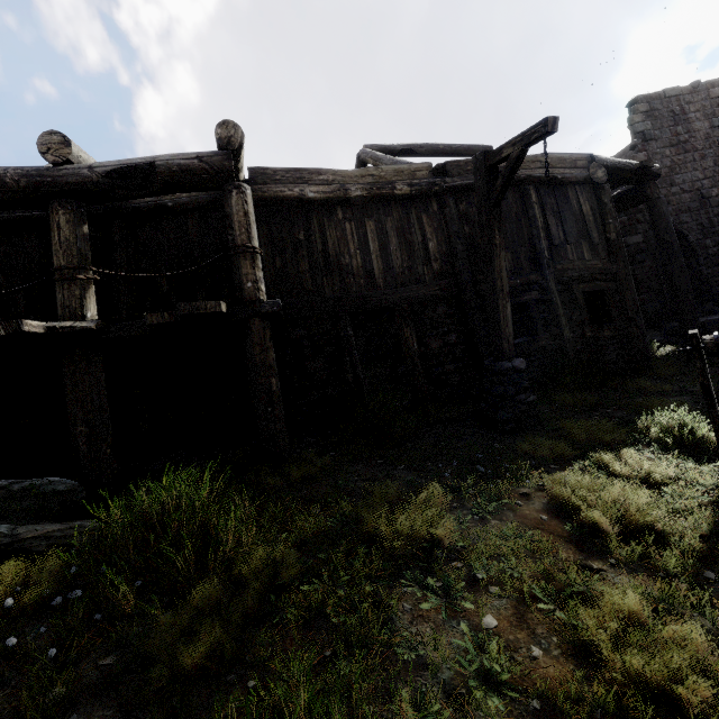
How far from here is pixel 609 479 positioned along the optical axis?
4.34m

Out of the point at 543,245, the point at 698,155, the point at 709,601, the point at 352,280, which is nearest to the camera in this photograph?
the point at 709,601

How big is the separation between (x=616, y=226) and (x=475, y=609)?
10.8 meters

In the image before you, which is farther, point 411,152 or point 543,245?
point 411,152

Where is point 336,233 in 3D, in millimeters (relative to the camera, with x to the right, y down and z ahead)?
(-515, -2826, 8039)

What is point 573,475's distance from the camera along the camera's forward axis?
446cm

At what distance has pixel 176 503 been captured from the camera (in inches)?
140

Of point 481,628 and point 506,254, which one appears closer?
point 481,628

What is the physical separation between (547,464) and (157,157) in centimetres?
698

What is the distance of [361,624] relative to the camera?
2574 millimetres

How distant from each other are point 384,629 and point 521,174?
33.3 feet

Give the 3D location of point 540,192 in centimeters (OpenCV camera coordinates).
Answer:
(472, -434, 935)

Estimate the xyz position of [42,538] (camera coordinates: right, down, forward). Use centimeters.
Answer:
(-315, 178, 357)

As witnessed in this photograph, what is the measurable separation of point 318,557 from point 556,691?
6.50ft

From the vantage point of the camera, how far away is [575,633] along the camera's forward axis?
2414 mm

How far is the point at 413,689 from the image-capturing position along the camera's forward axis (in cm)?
210

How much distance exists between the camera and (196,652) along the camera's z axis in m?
2.23

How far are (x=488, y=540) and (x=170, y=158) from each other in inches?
246

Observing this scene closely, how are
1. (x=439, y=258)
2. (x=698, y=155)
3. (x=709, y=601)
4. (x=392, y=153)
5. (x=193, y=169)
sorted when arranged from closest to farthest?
1. (x=709, y=601)
2. (x=193, y=169)
3. (x=439, y=258)
4. (x=392, y=153)
5. (x=698, y=155)

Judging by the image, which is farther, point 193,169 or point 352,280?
point 352,280

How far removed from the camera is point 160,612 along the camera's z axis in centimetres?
267

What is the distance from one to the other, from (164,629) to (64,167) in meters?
5.66

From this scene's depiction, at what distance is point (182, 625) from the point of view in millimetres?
2482
